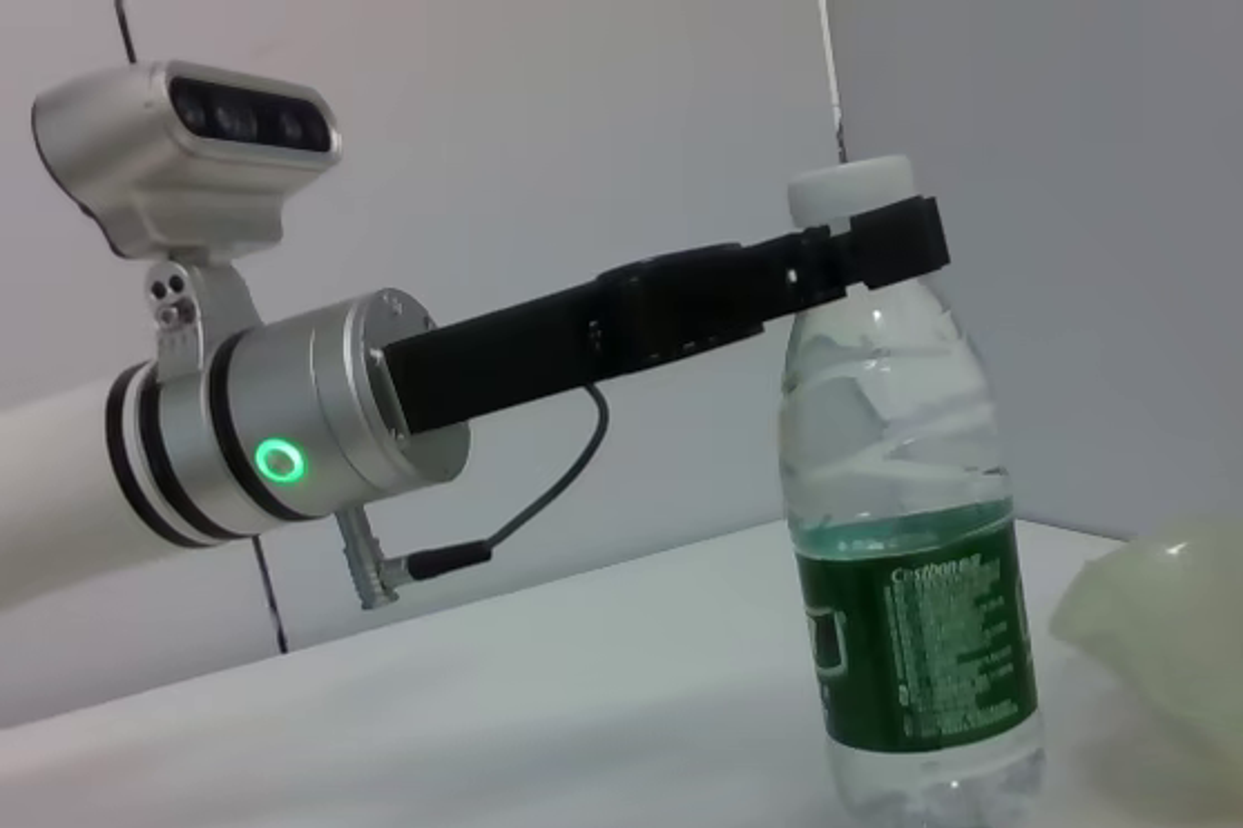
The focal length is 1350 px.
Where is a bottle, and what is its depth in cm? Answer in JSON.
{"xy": [895, 478], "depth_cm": 34.8}
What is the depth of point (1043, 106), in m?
0.698
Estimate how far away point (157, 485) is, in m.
0.383
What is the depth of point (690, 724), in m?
0.563
